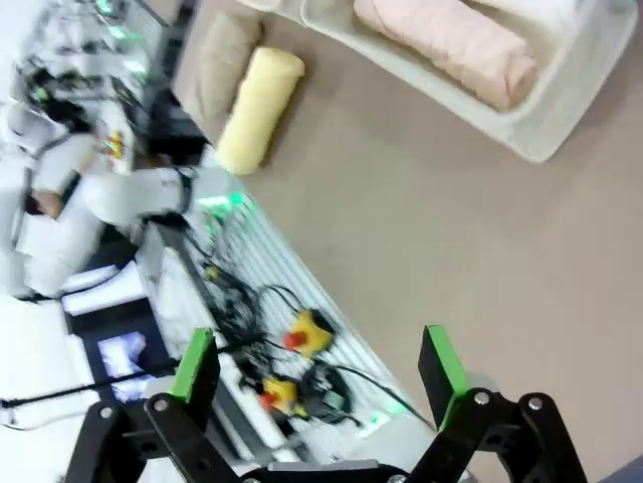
So how far away from us is the spot at pixel x=260, y=104 in this picture? Tell me briefly.
It's roughly 520 millimetres from the lens.
Depth estimate for the pinkish cream towel at pixel x=447, y=44, please. Tell me briefly.
Depth: 294 millimetres.
Tell me how far into the scene the spot at pixel x=519, y=290 sits, measured from the camera. Tell me briefly.
About 338 millimetres.
